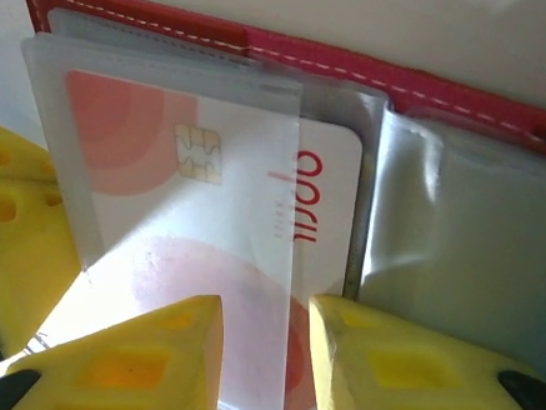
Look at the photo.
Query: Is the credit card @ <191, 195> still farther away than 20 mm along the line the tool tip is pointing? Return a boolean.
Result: False
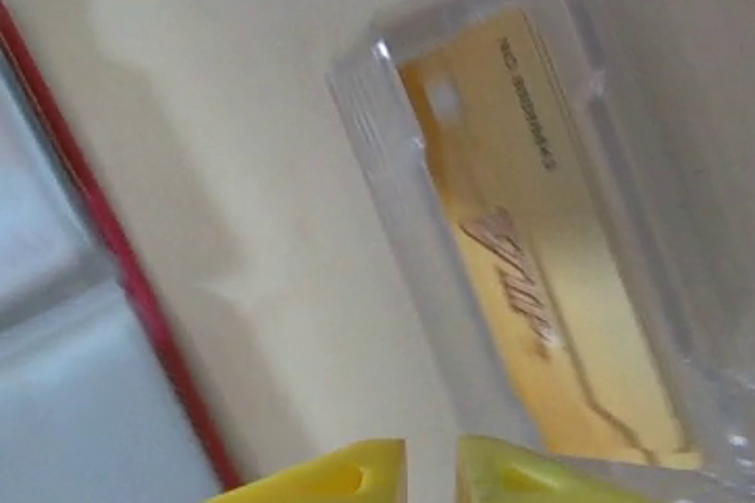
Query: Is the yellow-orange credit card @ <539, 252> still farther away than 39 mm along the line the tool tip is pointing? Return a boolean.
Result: True
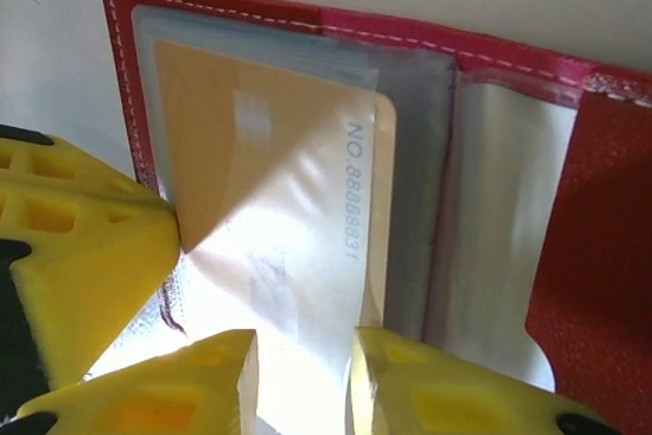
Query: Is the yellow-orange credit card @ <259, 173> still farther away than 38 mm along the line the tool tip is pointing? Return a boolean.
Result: False
